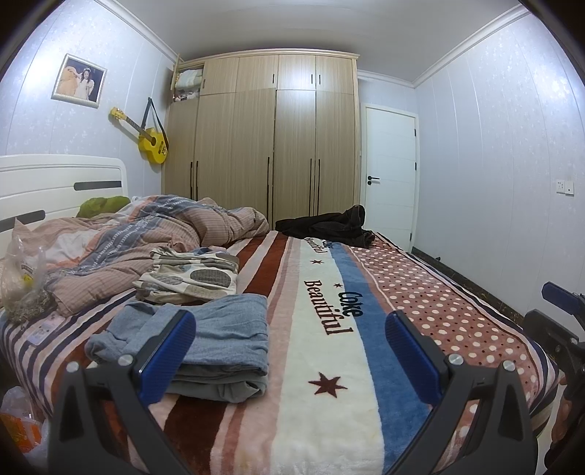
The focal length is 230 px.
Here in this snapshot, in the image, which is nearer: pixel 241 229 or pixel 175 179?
pixel 241 229

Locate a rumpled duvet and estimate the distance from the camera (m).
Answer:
(139,234), 0.746 m

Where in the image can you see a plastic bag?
[22,277]

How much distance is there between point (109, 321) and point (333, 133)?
2.31 meters

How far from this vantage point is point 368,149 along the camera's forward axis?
8.563 ft

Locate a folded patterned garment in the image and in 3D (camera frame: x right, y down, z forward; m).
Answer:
(190, 276), at (-0.280, 0.083, 0.578)

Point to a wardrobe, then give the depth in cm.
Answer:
(263, 142), 208.8 cm

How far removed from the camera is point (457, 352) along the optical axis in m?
0.31

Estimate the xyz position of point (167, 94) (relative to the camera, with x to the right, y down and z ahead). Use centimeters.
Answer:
(-146.3, -180.6, 191.1)

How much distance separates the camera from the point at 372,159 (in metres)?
2.64

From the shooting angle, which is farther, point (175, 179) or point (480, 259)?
point (175, 179)

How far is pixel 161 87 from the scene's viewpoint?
175.1 cm

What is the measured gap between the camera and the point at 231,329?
327 mm

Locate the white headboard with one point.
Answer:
(55, 186)

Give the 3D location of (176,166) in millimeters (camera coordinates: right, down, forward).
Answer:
(-1276, -890, 2153)

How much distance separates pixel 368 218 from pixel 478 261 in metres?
1.56

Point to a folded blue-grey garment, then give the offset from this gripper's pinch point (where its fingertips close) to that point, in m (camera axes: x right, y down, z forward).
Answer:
(215, 343), offset (-0.105, 0.102, 0.152)

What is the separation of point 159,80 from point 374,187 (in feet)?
9.81

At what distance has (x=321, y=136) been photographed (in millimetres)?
2070

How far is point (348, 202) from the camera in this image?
7.340 ft

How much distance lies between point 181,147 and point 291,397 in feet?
8.37

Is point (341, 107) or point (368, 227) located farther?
point (368, 227)

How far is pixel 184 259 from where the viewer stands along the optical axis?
62.7 cm
